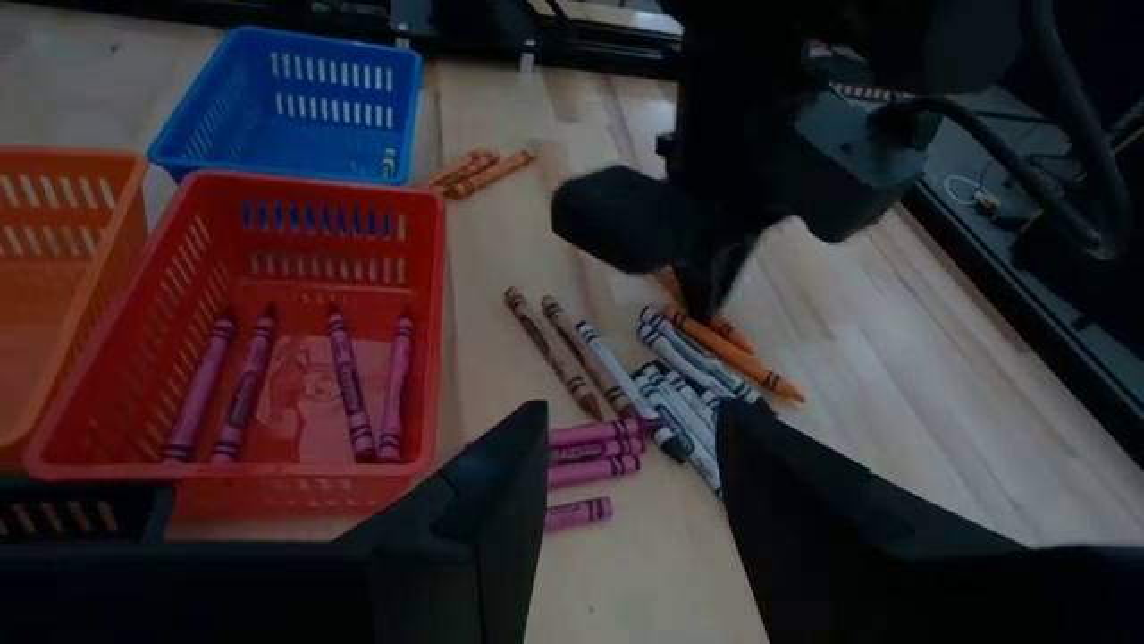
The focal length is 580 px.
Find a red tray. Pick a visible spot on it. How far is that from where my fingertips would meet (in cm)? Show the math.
Where the fingertips would meet: pixel (636, 424), depth ≈ 10.9 cm
Red tray: pixel (108, 421), depth ≈ 19.2 cm
Forward = object depth − fingertip depth = 19.2 − 10.9 = 8.3 cm
Right of the fingertips ≈ -16.8 cm
Down from the fingertips ≈ 1.4 cm
Distance = √(forward² + right² + down²) = √(8.3² + (-16.8)² + 1.4²) = 18.8 cm
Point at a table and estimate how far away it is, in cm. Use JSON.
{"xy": [930, 340], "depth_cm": 37.7}
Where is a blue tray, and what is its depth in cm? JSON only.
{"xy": [286, 90], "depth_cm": 37.5}
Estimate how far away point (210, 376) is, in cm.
24.2
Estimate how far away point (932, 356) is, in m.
0.366
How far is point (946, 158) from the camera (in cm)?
252.2
